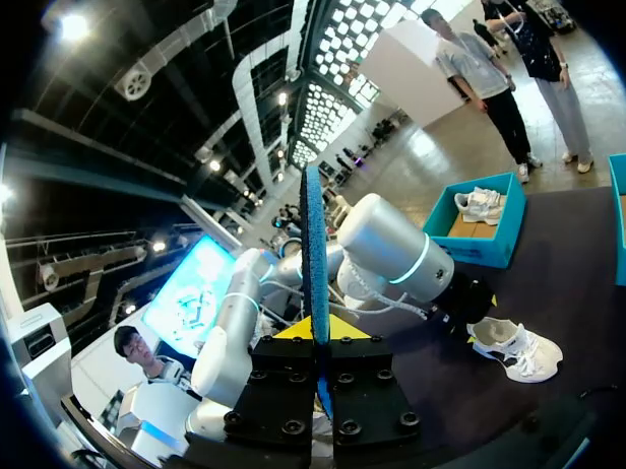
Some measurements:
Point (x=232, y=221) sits 770.8 cm from the camera.
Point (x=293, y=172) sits 784.3 cm from the camera.
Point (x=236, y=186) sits 751.6 cm from the camera.
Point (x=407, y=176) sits 410.4 cm from the camera.
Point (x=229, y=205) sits 766.7 cm from the camera.
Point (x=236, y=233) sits 763.4 cm from the camera.
